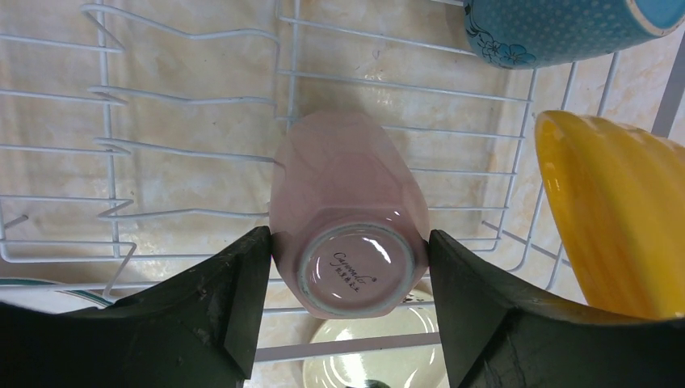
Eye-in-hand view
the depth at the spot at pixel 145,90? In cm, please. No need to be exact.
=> Roughly 23 centimetres from the viewpoint.
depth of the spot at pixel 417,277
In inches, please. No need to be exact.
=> 6 inches.
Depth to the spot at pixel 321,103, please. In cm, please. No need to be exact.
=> Looks like 26 centimetres.
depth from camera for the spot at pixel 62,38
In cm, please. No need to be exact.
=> About 21 centimetres.
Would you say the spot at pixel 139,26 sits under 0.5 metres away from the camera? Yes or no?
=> Yes
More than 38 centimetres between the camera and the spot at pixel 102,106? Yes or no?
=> No
